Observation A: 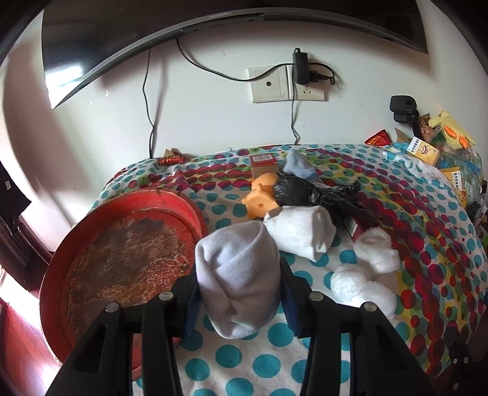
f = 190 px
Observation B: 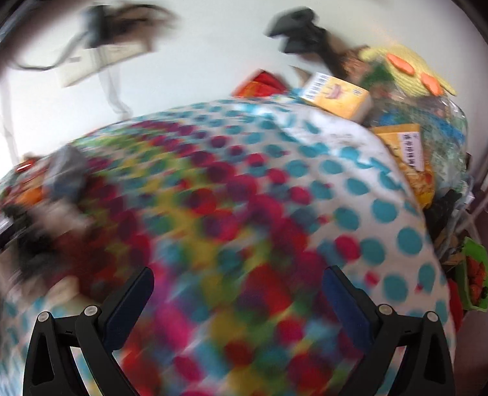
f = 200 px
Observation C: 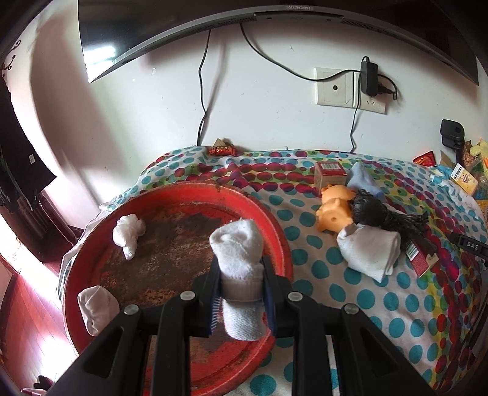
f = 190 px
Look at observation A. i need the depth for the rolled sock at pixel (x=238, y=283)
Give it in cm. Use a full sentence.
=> The z-distance from the camera to the rolled sock at pixel (x=238, y=283) is 9 cm.
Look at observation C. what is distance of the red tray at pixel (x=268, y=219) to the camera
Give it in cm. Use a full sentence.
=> The red tray at pixel (x=268, y=219) has a depth from the camera of 22 cm.
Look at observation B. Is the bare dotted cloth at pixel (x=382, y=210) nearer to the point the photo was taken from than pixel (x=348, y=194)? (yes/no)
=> Yes
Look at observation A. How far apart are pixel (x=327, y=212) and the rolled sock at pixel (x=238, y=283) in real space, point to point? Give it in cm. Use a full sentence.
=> Taking depth into account, pixel (x=327, y=212) and the rolled sock at pixel (x=238, y=283) are 14 cm apart.
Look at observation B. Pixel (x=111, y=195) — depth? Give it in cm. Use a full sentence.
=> Pixel (x=111, y=195) lies at roughly 18 cm from the camera.
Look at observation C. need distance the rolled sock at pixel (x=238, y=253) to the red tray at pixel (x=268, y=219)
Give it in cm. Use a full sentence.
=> As the crow flies, the rolled sock at pixel (x=238, y=253) to the red tray at pixel (x=268, y=219) is 13 cm.
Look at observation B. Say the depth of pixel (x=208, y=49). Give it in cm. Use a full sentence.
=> From the look of it, pixel (x=208, y=49) is 26 cm from the camera.
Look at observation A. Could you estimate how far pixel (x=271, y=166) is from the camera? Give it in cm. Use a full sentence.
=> The camera is separated from pixel (x=271, y=166) by 30 cm.
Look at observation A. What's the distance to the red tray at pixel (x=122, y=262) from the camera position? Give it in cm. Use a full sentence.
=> The camera is separated from the red tray at pixel (x=122, y=262) by 24 cm.
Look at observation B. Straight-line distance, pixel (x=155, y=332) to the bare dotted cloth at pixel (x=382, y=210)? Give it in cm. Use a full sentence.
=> The bare dotted cloth at pixel (x=382, y=210) lies at a distance from pixel (x=155, y=332) of about 20 cm.
